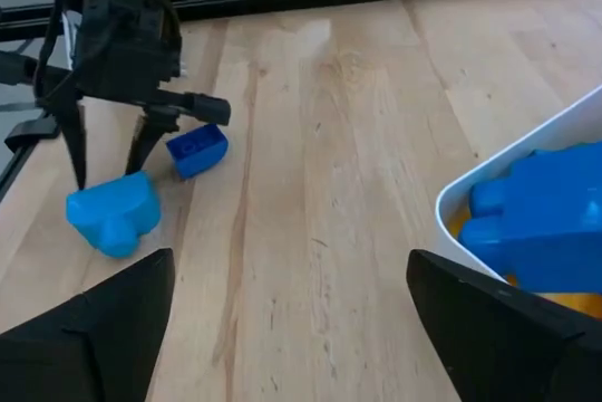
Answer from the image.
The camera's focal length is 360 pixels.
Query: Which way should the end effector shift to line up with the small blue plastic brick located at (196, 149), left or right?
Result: Left
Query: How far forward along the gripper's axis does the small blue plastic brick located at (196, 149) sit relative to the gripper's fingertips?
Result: Approximately 211 mm
